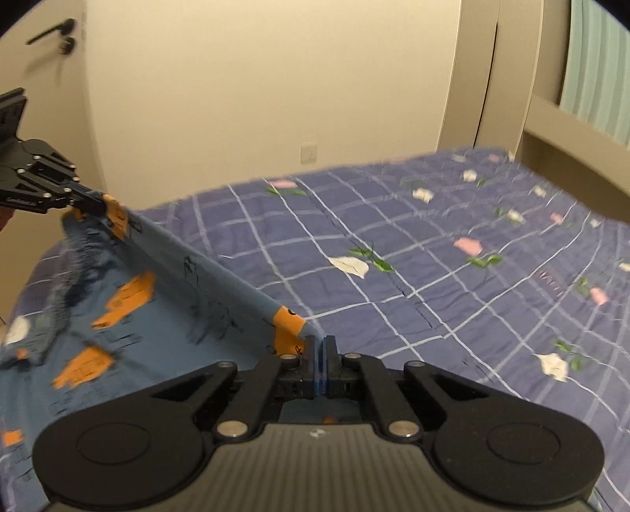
1. If I'm looking through this camera, how far away is the surface at (383, 30)? (Unit: cm) Number only.
103.1
2. Say the depth of the surface at (173, 80). (Unit: cm) Number only.
83.4
3. Find the distance between the surface at (180, 228) and the camera. (Unit: cm) Number only.
41.3
4. Which one is less deep in the scene, the surface at (86, 394) or the surface at (279, 152)?
surface at (86, 394)
